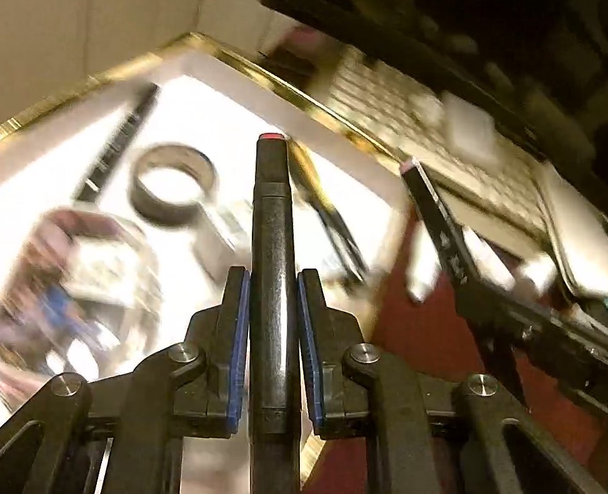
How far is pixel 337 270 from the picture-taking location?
243 mm

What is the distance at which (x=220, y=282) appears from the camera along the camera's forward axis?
0.719ft

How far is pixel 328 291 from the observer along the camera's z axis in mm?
241

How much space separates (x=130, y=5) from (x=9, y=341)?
4.310 ft

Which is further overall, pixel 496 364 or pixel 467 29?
pixel 467 29

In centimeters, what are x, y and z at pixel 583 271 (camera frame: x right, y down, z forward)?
(30.0, 3.8, 33.5)

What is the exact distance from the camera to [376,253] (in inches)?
11.07

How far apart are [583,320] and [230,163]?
0.373 metres

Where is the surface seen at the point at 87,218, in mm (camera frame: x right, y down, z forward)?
(-105, -11, 166)

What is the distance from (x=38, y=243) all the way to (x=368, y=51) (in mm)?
368

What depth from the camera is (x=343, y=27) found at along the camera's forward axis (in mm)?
361

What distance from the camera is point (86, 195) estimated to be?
0.670 ft

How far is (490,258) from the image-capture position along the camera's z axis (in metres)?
0.294

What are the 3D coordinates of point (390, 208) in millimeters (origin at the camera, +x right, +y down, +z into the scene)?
(72, -31, 317)

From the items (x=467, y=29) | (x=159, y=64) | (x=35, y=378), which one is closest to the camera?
(x=35, y=378)

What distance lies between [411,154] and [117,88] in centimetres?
25.6

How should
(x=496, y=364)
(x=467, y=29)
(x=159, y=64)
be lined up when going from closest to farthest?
1. (x=496, y=364)
2. (x=159, y=64)
3. (x=467, y=29)

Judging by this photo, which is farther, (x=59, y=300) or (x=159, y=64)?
(x=159, y=64)

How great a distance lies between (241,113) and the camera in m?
0.311

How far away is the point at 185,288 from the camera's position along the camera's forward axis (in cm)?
21.0

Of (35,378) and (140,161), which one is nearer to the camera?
(35,378)

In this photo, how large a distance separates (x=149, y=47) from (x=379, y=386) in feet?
5.319

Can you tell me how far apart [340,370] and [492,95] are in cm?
41.0
